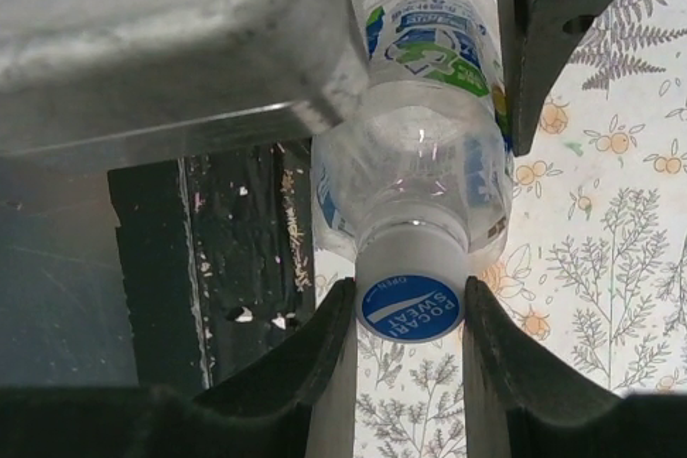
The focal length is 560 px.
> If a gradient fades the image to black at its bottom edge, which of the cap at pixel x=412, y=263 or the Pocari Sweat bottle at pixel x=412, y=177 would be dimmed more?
the cap
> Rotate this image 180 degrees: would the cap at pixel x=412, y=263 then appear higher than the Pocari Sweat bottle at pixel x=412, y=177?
yes
